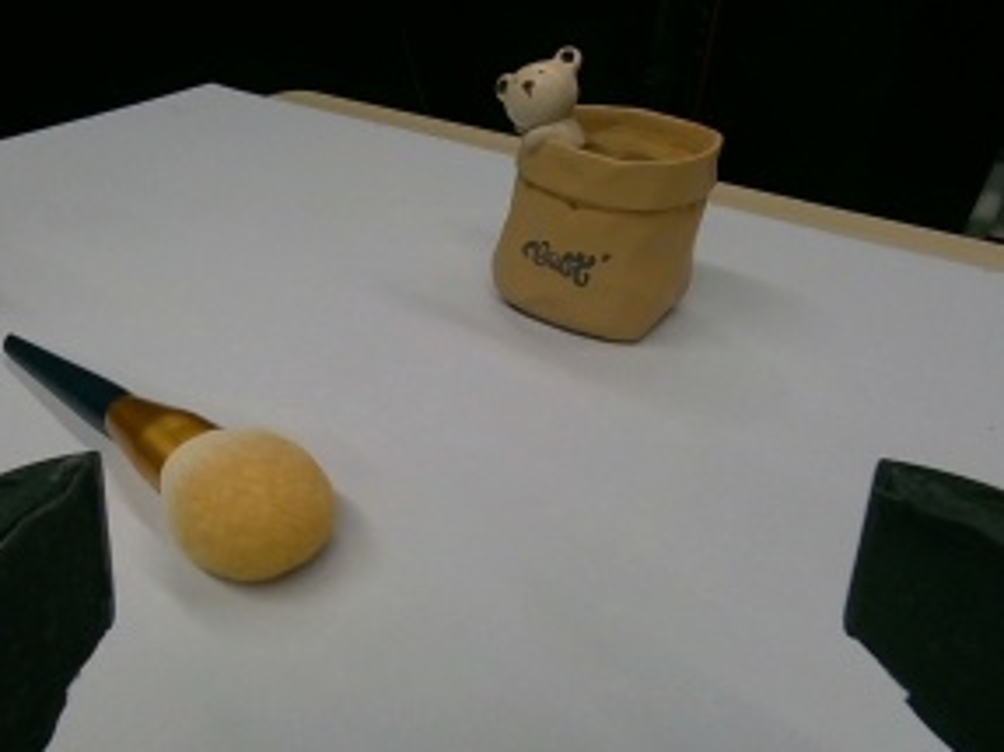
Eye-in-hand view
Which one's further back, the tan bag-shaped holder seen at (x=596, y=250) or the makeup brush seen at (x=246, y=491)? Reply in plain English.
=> In this photo, of the tan bag-shaped holder seen at (x=596, y=250) and the makeup brush seen at (x=246, y=491), the more distant one is the tan bag-shaped holder.
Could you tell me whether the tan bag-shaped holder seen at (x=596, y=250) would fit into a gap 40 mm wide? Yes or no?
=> No.
